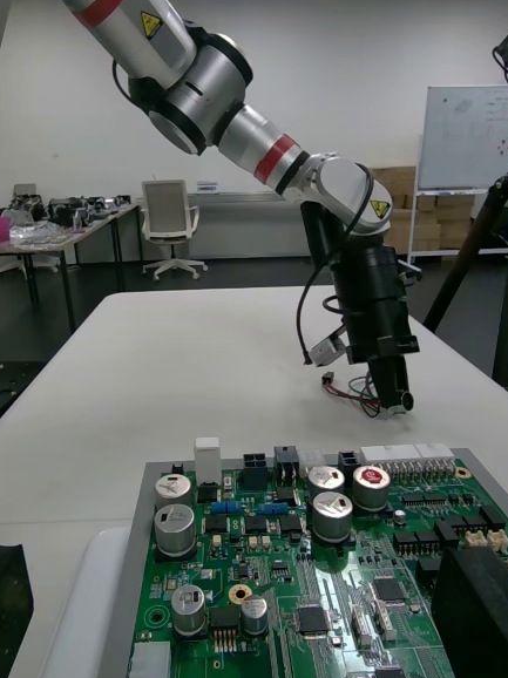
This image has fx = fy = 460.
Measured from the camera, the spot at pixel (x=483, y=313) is 3.42 m away.
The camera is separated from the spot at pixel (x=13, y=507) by 0.44 m.
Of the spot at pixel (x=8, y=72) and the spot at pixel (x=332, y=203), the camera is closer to the spot at pixel (x=332, y=203).
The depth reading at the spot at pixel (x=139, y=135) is 4.73 m.
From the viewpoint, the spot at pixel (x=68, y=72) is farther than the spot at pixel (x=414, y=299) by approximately 0.78 m.
